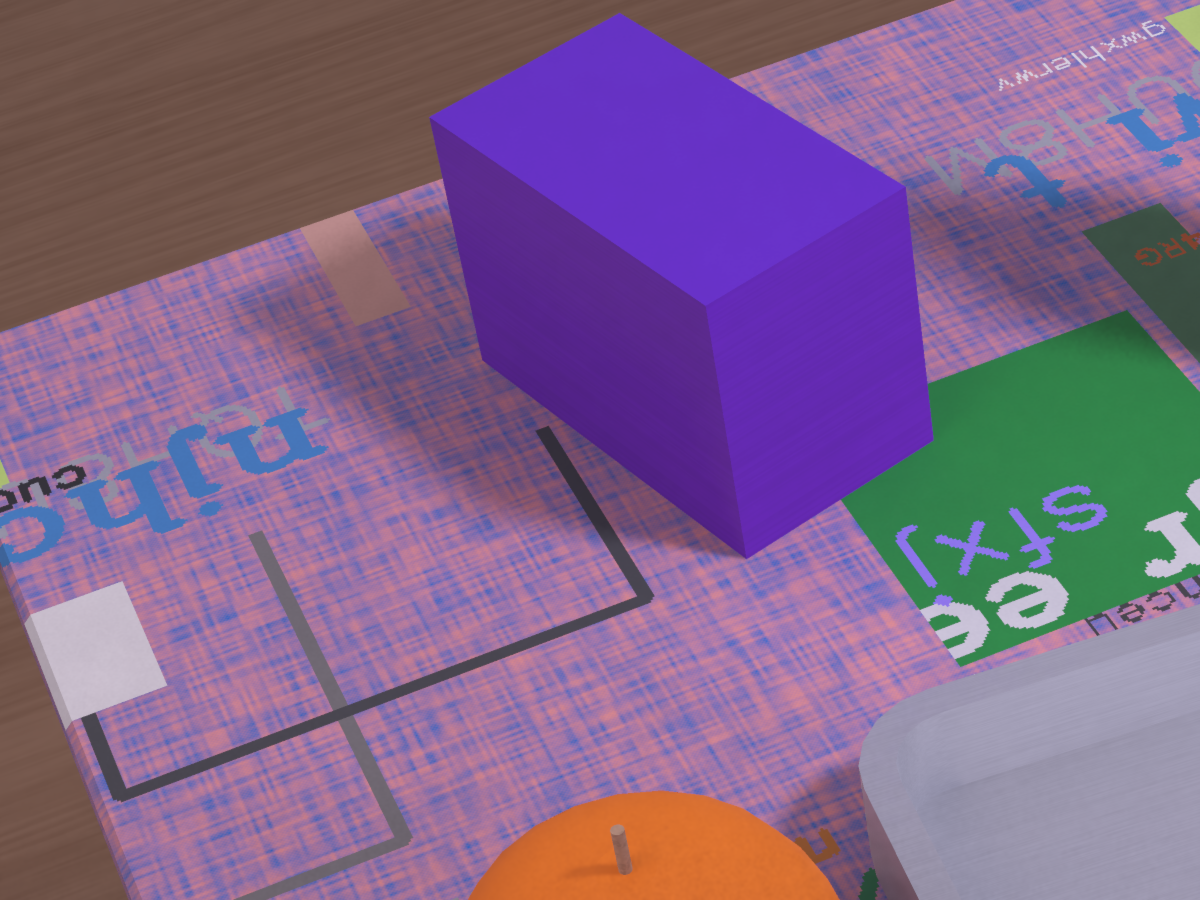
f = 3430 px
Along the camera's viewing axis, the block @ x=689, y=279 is 0.72m out.
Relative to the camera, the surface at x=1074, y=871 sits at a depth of 0.68m.
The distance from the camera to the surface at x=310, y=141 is 2.32m.
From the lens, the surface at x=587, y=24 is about 2.38m away.
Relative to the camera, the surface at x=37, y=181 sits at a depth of 2.33m.
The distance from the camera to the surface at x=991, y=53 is 0.90m.
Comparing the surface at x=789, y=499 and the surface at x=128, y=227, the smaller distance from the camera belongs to the surface at x=789, y=499.
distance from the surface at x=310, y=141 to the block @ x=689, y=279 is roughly 1.62m
